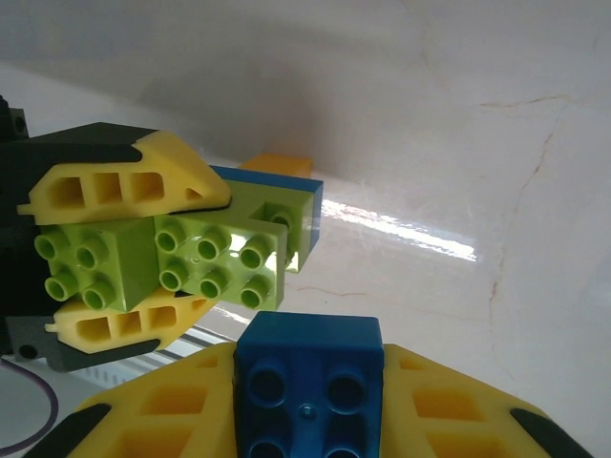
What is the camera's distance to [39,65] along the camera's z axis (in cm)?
24.0

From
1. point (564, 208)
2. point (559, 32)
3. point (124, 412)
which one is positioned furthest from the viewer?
point (564, 208)

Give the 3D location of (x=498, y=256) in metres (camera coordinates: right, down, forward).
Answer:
(0.112, 0.016, 0.214)

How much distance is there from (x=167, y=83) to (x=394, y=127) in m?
0.136

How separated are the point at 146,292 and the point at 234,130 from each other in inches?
4.79

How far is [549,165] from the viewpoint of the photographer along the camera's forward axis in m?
0.186

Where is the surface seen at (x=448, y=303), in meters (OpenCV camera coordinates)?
(0.091, 0.047, 0.236)

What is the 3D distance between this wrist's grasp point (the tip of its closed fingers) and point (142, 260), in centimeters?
7.2

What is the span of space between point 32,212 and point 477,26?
19.3 centimetres

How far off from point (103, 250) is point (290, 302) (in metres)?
0.167

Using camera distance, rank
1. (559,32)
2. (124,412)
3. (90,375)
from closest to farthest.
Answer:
(124,412) → (559,32) → (90,375)

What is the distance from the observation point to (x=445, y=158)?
199 mm

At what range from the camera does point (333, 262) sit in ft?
0.807

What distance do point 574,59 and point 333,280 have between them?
172 millimetres

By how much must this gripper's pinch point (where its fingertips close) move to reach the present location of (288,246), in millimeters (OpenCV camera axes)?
(-7, -26, 59)

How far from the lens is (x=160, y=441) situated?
5.9 cm

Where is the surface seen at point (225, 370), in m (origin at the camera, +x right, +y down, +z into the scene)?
(-0.016, 0.029, 0.077)

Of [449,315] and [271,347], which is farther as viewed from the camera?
[449,315]

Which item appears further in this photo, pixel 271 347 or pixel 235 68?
pixel 235 68

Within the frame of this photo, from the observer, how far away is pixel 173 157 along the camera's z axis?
0.128m

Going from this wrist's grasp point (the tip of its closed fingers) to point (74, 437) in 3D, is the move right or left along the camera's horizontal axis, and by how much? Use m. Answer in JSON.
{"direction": "left", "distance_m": 0.035}

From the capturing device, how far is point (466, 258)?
22.0 cm

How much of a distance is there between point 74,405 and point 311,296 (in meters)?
0.354

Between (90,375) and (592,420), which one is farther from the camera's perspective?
(90,375)

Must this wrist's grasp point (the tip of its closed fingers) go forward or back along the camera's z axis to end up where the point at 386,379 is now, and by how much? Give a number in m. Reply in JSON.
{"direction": "back", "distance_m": 0.021}

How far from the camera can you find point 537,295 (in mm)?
218

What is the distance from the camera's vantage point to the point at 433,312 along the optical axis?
242mm
